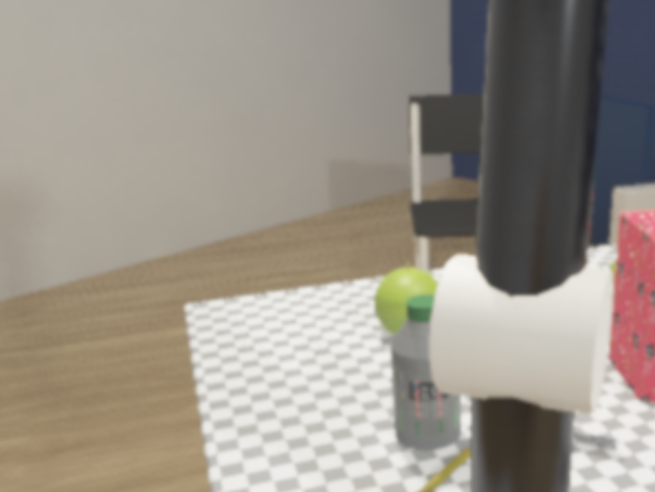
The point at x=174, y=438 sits 2208 mm from the camera.
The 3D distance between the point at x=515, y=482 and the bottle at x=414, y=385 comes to 225 mm.
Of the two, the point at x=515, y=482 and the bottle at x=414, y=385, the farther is the bottle at x=414, y=385.
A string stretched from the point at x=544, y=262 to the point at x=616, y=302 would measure 412 mm.
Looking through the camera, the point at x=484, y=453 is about 375 mm away.
